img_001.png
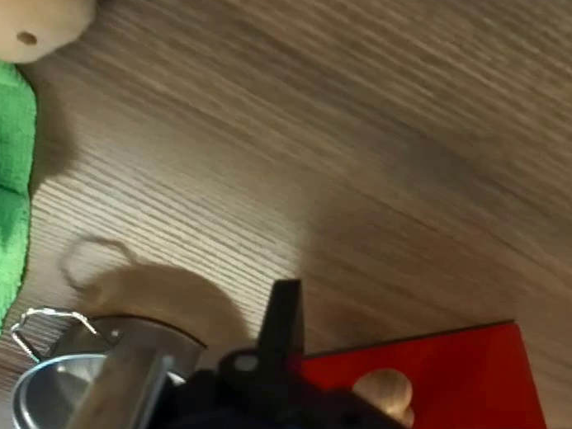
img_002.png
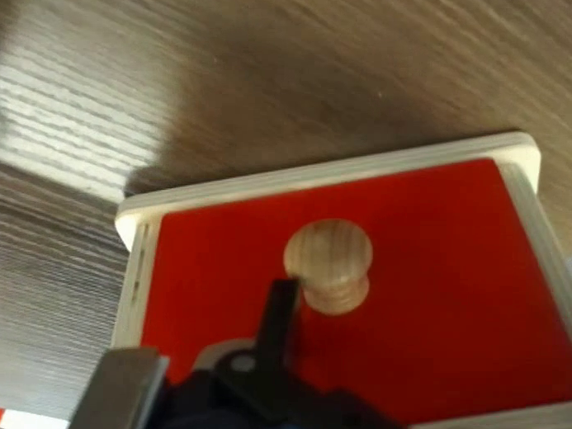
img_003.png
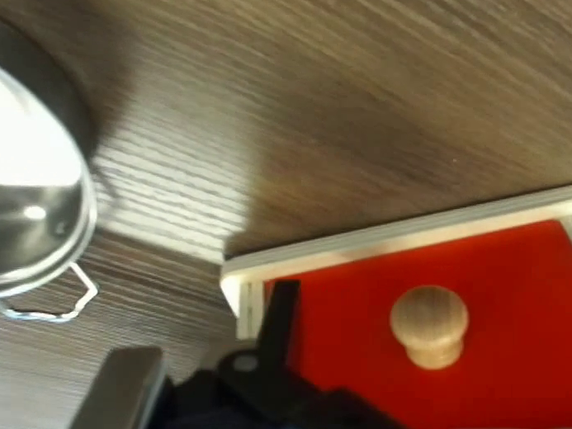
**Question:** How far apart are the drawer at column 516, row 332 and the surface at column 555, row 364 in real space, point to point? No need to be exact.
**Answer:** approx. 16 mm

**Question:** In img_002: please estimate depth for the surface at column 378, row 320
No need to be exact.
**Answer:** approx. 163 mm

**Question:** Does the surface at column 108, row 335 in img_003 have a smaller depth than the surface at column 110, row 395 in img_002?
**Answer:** no

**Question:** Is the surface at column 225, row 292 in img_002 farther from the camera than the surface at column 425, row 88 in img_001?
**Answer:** no

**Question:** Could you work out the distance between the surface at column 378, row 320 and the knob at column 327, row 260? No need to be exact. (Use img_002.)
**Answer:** approx. 22 mm

